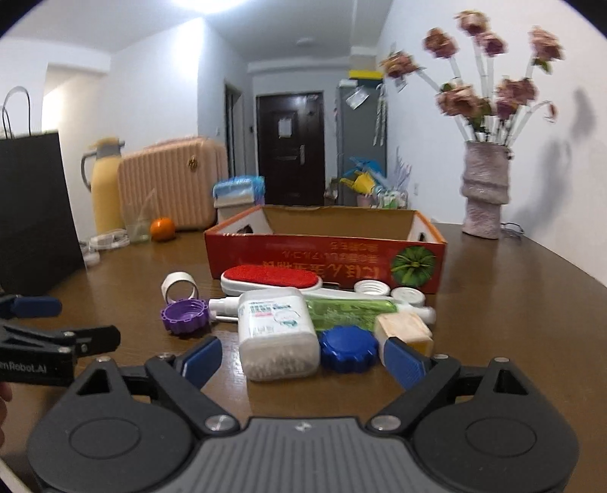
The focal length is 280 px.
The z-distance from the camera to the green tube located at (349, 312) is 10.6 inches.
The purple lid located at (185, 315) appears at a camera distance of 11.2 inches.
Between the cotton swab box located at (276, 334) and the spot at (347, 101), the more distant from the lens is the spot at (347, 101).
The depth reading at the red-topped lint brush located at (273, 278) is 13.2 inches.
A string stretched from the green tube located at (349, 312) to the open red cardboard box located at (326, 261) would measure 4.2 inches.
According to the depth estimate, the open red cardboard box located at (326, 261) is 14.2 inches from the camera.
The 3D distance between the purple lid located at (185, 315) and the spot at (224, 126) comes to 145.8 inches.
